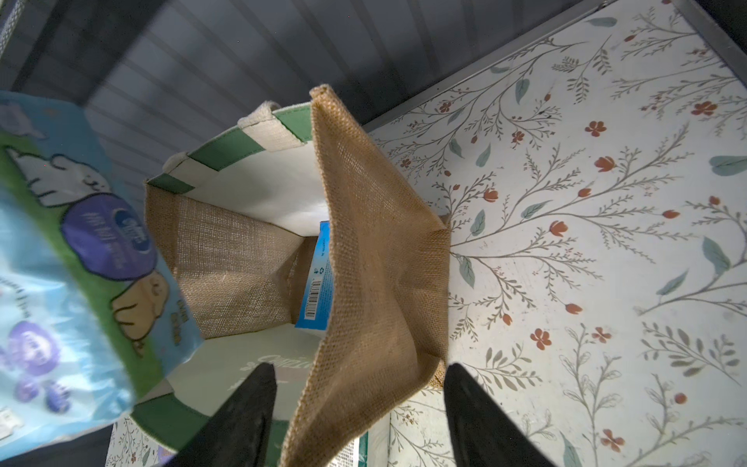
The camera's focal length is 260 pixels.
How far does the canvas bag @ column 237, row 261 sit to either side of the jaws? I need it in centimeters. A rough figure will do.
Left by 15 centimeters
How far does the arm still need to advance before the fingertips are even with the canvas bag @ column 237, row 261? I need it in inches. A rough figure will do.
8 inches
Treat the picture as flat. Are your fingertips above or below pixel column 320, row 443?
Above
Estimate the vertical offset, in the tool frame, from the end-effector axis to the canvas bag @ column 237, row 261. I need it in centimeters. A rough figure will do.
Down by 8 centimeters
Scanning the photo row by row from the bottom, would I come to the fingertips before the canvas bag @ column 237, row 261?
Yes
